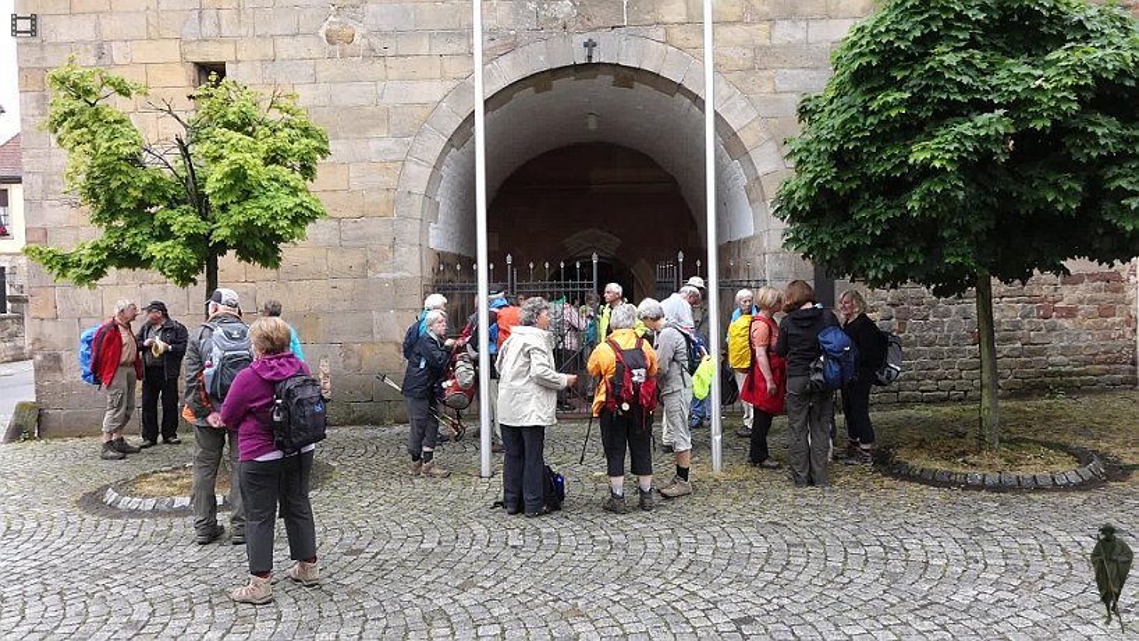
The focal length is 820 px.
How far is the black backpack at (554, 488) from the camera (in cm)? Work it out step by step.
Edges: (549, 465), (551, 511)
Physical size ~ 32.6 cm
Apparent size = sqrt((551 - 549)**2 + (511 - 465)**2) = 46 px
Distance = focal length * physical size / apparent size = 820 * 32.6 / 46 = 581.1 cm
